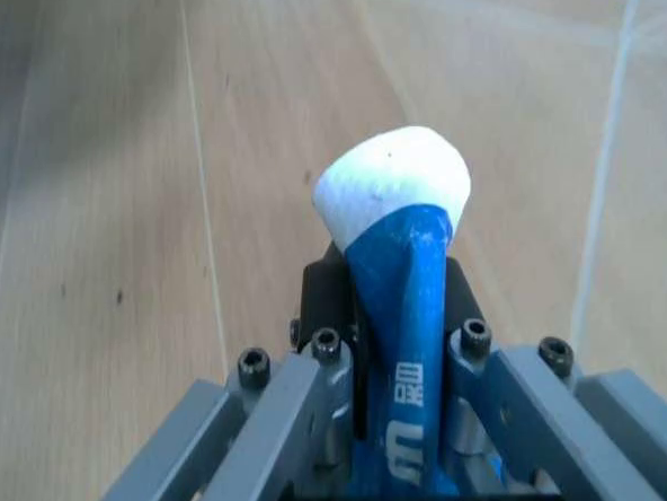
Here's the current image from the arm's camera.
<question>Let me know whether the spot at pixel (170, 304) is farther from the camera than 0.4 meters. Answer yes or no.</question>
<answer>No.</answer>
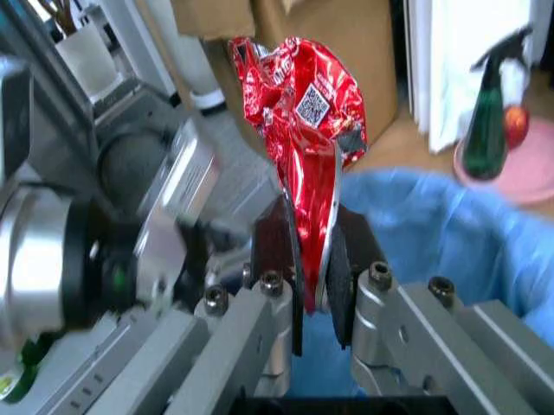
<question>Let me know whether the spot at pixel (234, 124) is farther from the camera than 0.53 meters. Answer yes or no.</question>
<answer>Yes.</answer>
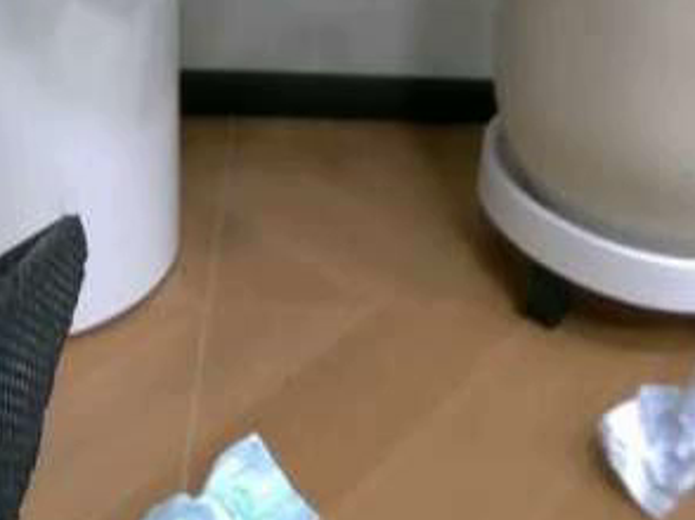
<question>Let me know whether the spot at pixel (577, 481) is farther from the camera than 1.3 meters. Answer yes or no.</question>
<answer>No.</answer>
